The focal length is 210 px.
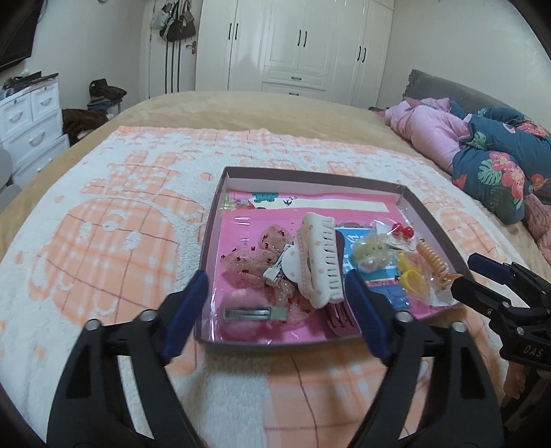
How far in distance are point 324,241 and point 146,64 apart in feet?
11.339

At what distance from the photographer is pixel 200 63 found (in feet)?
5.960

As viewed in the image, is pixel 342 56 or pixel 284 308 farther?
pixel 342 56

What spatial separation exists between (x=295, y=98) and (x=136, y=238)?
1.415 meters

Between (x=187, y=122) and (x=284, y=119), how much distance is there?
1.103ft

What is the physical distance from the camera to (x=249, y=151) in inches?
16.07

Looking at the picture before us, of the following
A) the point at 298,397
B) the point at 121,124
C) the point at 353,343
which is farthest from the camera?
the point at 121,124

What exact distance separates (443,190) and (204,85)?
2.531 metres

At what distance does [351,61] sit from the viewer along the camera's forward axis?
1.967 metres

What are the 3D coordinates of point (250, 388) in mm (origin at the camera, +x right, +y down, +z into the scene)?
(-18, 117, 117)

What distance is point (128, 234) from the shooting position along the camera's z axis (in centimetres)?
20.3

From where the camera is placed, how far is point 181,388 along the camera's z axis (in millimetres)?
106

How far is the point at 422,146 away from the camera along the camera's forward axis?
71.3 cm

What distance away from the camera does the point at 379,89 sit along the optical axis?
7.284 feet

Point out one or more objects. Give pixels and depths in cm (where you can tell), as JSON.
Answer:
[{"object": "silver barrette", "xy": [255, 314], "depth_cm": 14.1}, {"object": "shallow box tray", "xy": [310, 174], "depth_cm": 29.8}, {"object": "orange spiral tie", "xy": [436, 262]}, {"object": "white wardrobe", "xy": [296, 44], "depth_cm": 181.1}]

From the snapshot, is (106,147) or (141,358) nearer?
(141,358)

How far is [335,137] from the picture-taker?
0.610 meters

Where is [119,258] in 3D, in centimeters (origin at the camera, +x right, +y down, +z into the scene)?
(-16.3, 3.7, 17.7)
